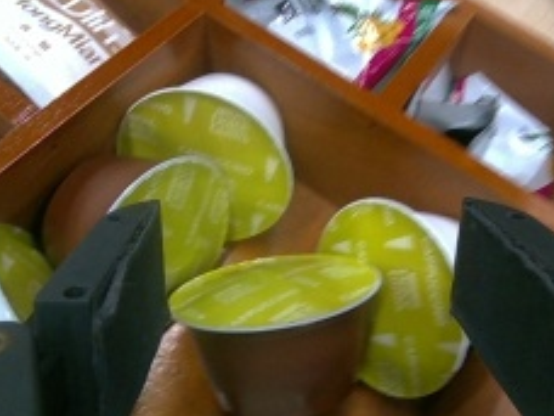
The depth at pixel (521, 166) is 0.168 metres.
Relative to the camera, pixel (421, 290) sits at a depth of 0.133 metres.
The range from the camera to pixel (543, 356) is 0.073 metres.
